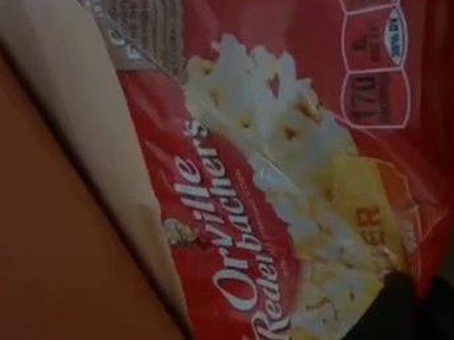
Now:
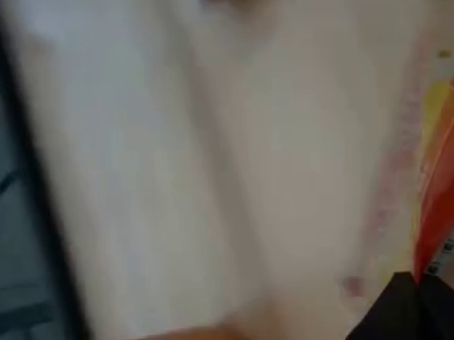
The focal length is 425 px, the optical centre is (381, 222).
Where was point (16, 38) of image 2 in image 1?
out of view
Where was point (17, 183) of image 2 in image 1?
out of view
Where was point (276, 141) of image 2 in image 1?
out of view
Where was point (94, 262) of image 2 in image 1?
out of view
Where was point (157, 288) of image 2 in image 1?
out of view
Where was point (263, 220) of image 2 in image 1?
out of view
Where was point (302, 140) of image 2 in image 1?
out of view
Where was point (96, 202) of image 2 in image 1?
out of view
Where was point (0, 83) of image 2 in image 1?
out of view
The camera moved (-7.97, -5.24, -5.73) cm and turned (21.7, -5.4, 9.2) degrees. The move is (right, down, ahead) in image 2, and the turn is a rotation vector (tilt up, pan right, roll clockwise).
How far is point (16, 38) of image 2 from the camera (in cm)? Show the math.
In image 1: out of view, so can't triangulate
Depth ≈ 40.8 cm
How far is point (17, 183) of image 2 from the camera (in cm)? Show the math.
In image 1: out of view, so can't triangulate
Depth ≈ 41.2 cm
